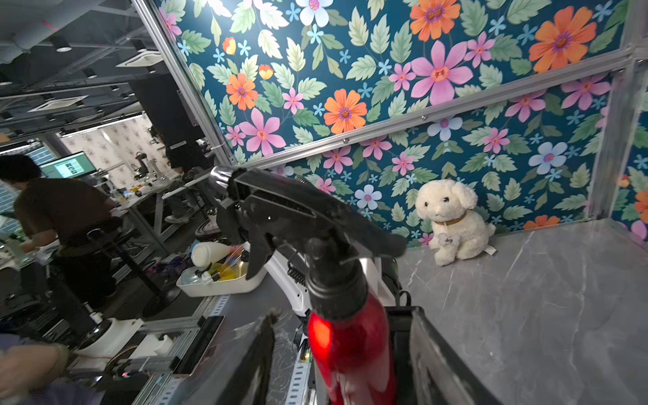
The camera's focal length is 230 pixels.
<question>Estimate depth: the point at column 353, row 140. [centimetres] Round it.</question>
<answer>roughly 63 cm</answer>
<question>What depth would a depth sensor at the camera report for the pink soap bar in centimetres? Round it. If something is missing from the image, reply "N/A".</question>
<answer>N/A</answer>
<question>Is there a white toy dog in this image? Yes or no?</question>
<answer>yes</answer>
